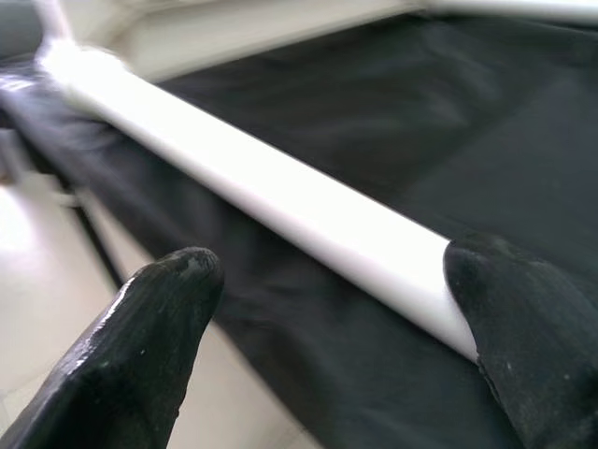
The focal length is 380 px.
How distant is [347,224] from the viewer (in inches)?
4.82

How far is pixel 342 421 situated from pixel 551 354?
0.204 ft

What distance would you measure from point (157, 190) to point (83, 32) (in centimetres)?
15.3

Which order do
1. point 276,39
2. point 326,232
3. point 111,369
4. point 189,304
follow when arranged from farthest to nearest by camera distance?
point 276,39 → point 326,232 → point 189,304 → point 111,369

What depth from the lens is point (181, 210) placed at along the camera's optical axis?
17.9cm

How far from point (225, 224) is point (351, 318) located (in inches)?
2.85

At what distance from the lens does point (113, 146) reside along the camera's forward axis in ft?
0.77

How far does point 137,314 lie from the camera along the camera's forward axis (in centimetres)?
6.6

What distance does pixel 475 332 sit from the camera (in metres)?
0.09

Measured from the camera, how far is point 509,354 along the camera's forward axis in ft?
0.24

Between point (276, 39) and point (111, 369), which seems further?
point (276, 39)

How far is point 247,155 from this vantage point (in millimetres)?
152

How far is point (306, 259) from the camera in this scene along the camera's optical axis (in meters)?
0.15

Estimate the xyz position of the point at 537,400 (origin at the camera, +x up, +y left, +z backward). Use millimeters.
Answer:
(-32, -42, -66)

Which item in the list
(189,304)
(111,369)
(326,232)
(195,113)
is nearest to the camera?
(111,369)

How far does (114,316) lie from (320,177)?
9.0cm

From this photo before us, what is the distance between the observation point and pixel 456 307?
0.10 metres

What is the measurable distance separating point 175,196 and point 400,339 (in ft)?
0.41

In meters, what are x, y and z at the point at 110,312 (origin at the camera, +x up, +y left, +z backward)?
(-0.017, 0.034, -0.068)

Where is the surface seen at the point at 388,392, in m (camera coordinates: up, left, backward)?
(-0.049, -0.026, -0.107)

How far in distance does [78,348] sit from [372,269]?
0.258 ft

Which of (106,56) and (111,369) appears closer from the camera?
(111,369)

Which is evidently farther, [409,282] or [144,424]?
[409,282]
